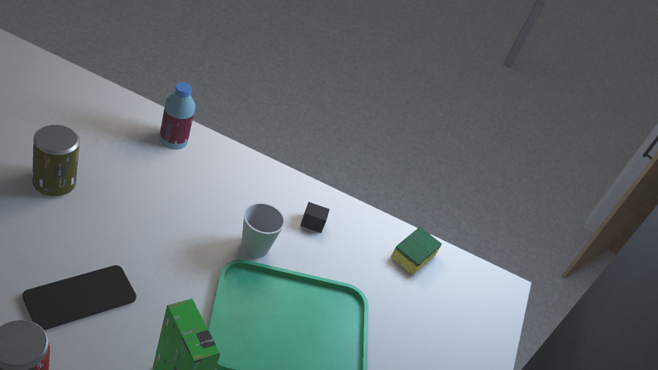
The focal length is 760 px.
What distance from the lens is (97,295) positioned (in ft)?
3.969

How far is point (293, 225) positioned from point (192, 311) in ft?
1.411

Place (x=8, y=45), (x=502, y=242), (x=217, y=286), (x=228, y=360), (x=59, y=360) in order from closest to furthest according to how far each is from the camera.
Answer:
1. (x=59, y=360)
2. (x=228, y=360)
3. (x=217, y=286)
4. (x=8, y=45)
5. (x=502, y=242)

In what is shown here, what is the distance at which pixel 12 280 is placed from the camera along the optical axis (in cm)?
119.6

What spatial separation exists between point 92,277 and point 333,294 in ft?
1.357

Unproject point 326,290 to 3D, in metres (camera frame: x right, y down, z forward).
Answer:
(-0.005, 0.189, 1.359)

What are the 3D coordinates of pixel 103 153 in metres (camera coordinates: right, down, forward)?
(-0.430, -0.059, 1.447)

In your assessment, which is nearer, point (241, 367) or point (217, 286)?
point (241, 367)

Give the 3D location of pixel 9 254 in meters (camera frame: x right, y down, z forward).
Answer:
(-0.516, 0.112, 1.228)

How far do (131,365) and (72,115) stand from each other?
1.893ft

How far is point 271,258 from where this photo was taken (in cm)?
137.9

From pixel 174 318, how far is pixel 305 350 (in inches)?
11.47

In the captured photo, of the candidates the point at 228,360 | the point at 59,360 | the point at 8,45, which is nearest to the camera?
the point at 59,360

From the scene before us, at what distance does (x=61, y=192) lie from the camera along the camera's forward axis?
52.51 inches

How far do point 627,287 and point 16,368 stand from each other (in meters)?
0.968

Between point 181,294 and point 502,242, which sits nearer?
point 181,294

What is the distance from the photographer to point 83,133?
1.469 meters

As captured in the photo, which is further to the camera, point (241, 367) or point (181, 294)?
point (181, 294)

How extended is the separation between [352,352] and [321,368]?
2.71 inches

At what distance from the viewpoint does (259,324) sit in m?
1.265

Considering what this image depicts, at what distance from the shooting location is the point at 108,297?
1.213 metres

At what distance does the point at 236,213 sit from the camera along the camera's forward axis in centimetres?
143.3

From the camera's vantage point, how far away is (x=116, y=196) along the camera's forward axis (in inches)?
54.34
